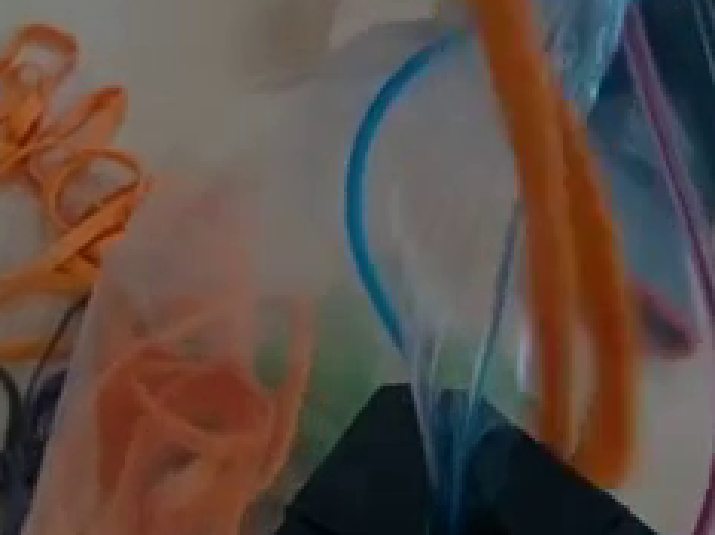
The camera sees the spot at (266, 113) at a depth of 0.401m.
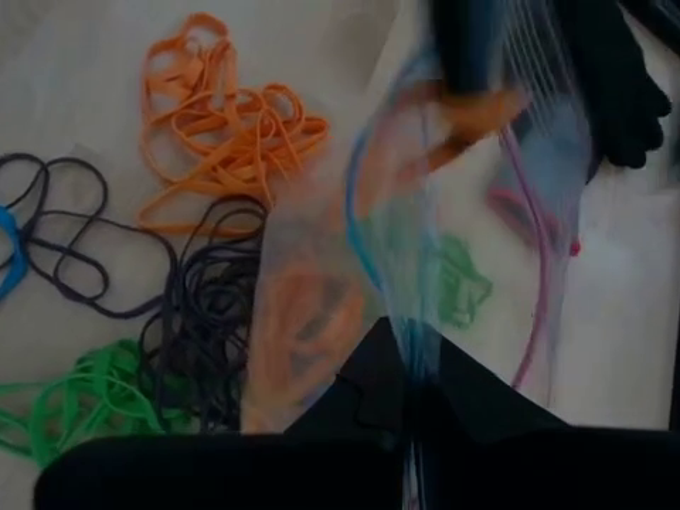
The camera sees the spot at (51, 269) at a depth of 0.219m.
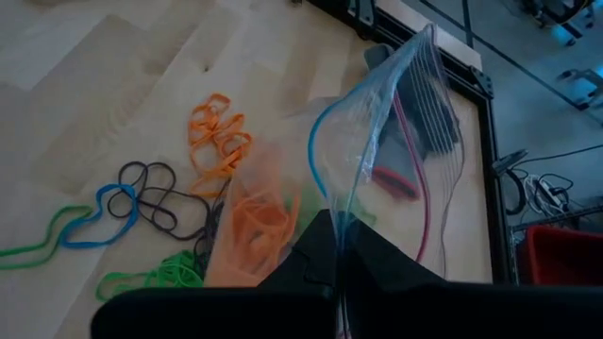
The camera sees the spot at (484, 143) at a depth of 0.571m.
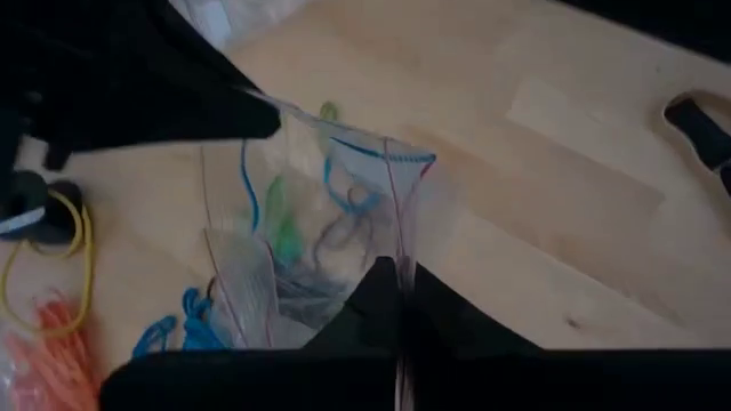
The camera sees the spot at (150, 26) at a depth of 0.110m.
